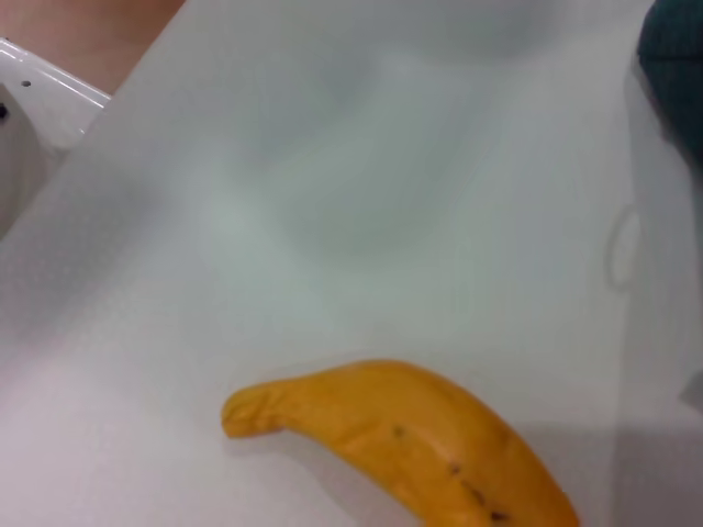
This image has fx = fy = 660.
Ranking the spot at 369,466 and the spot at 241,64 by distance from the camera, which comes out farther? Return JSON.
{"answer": "spot at 241,64"}
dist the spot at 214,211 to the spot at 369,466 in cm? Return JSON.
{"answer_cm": 10.6}
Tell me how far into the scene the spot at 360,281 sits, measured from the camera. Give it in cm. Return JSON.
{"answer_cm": 23.2}
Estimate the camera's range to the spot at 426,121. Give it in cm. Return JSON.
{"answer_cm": 25.1}
